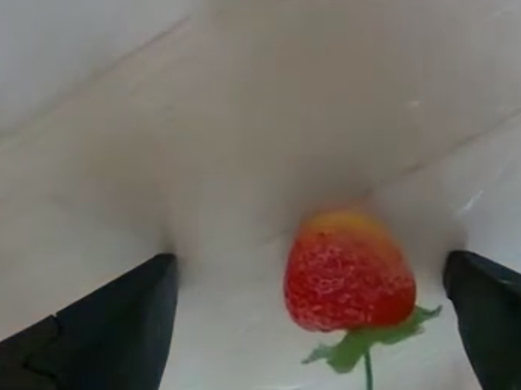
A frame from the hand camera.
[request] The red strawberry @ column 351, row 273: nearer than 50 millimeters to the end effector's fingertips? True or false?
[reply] true
